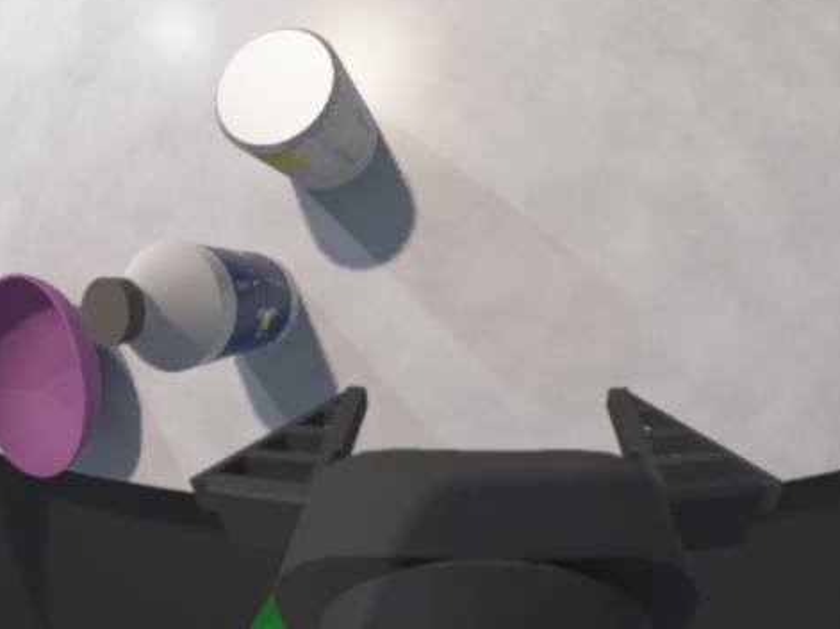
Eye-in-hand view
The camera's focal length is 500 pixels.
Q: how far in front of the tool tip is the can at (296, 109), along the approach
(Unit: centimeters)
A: Approximately 12.3 centimeters.
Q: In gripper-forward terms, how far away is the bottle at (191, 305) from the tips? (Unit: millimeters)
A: Approximately 65 millimeters.
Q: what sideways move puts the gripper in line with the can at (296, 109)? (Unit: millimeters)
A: 96 millimeters left.
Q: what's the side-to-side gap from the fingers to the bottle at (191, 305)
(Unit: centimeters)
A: 13.9 centimeters left.
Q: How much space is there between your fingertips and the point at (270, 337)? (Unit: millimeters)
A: Approximately 214 millimeters.
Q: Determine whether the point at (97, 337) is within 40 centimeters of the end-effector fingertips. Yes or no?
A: Yes.
